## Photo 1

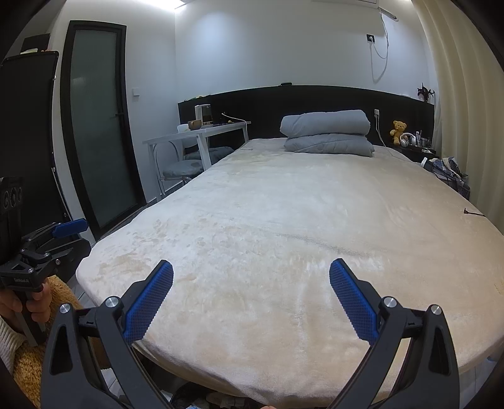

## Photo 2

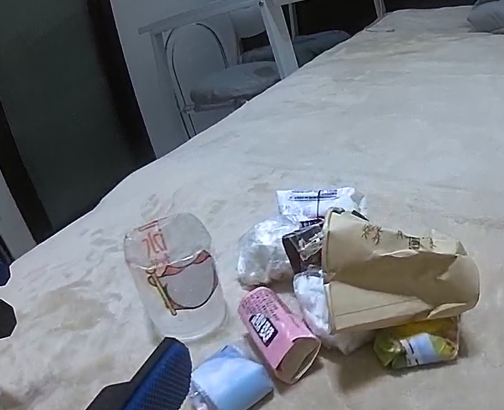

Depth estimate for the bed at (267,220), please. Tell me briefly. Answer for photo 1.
The bed at (267,220) sits about 51.9 centimetres away.
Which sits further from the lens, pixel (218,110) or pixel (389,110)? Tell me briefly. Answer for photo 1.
Pixel (218,110) is further.
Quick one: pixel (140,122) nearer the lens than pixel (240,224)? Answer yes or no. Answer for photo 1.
No.
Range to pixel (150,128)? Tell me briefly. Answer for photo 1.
Roughly 174.5 centimetres from the viewpoint.
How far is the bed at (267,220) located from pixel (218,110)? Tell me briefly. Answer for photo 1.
Approximately 192.6 centimetres.
